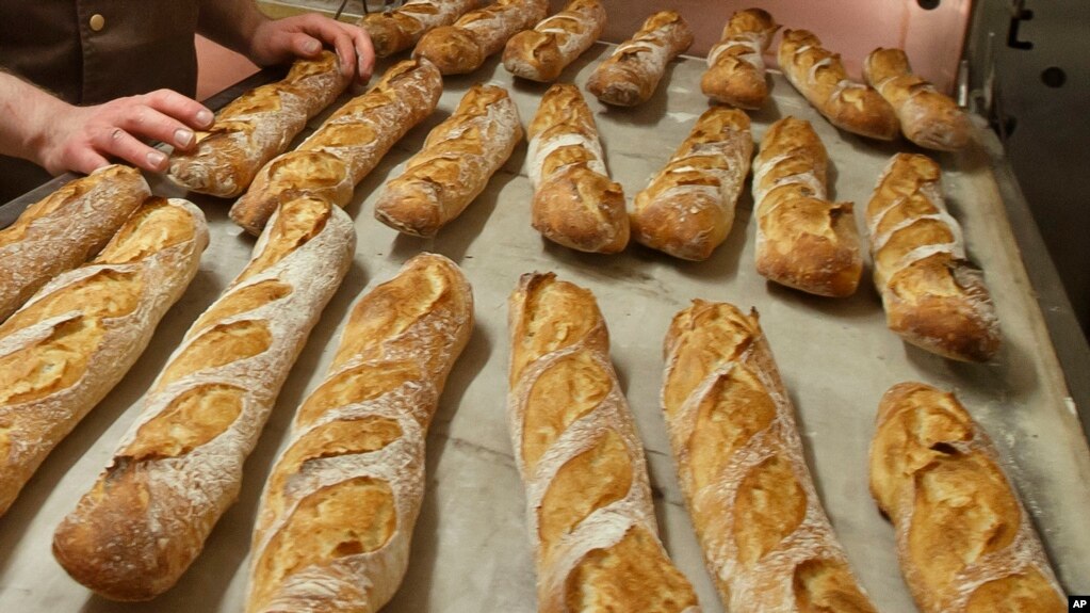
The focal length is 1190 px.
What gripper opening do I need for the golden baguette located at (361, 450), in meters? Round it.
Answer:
0.09
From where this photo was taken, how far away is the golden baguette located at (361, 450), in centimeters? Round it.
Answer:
77
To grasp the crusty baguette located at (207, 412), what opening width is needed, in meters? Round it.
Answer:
0.08
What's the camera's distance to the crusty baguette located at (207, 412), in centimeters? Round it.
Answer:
80
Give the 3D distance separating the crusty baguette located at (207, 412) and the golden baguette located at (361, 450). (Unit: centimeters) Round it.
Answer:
11
